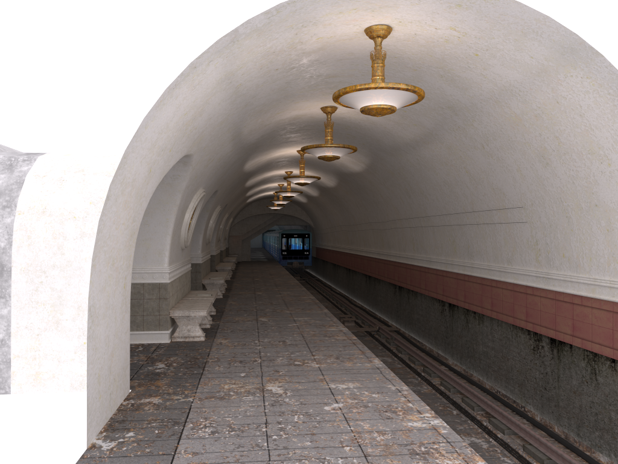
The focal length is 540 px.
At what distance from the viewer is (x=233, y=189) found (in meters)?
17.1

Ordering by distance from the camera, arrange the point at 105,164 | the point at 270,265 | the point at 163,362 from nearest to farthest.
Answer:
the point at 105,164 → the point at 163,362 → the point at 270,265

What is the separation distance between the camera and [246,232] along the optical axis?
1374 inches

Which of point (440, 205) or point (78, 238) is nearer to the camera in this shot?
point (78, 238)

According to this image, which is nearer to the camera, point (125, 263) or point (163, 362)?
point (125, 263)

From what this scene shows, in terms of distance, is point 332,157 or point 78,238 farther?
point 332,157

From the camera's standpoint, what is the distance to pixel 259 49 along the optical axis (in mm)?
5466

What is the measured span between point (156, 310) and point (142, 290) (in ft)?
1.26

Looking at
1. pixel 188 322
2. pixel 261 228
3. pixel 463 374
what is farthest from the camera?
pixel 261 228

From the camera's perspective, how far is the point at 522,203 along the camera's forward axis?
802 cm

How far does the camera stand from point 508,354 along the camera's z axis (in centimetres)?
909

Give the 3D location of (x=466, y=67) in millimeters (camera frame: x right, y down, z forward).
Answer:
(1907, -1980, 6467)

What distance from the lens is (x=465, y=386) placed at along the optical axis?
9.07 m

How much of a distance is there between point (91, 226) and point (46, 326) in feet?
3.96

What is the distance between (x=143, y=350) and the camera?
8.10m

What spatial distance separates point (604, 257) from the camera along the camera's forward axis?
644 centimetres

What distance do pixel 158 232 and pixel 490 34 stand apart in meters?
5.71

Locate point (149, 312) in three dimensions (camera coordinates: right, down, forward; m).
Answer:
(-2.59, 1.30, 8.67)

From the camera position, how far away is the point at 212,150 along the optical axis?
8516 millimetres

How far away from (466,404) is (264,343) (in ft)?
11.3

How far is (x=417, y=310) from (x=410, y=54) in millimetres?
8716

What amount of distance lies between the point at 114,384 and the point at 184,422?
0.86m

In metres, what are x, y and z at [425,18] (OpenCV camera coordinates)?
(1.21, -2.21, 5.54)
